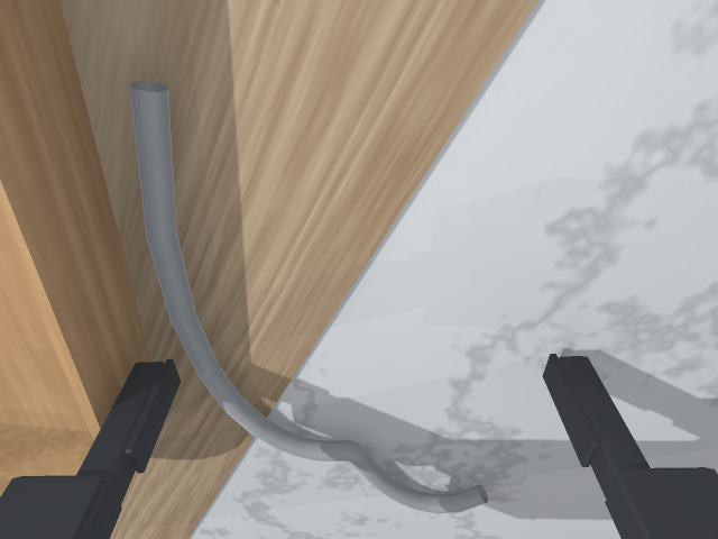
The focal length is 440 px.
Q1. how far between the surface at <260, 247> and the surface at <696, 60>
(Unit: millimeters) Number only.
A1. 97

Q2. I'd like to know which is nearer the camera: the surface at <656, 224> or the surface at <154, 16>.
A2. surface at <154, 16>

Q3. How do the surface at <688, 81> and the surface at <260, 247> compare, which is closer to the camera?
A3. surface at <688, 81>

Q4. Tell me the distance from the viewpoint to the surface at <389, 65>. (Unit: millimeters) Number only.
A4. 84

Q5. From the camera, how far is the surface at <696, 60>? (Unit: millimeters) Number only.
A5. 83

